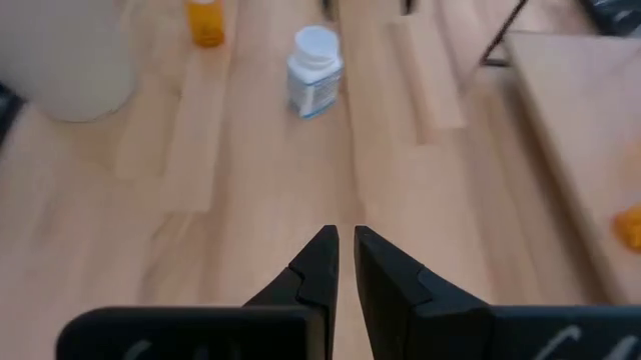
To drag the orange bottle at (x=205, y=15) toward the middle of the image, which side of it do you hold, left or right?
right
Which one, the orange bottle at (x=205, y=15) or the white bottle at (x=314, y=61), is not the rightmost of the two?
the orange bottle
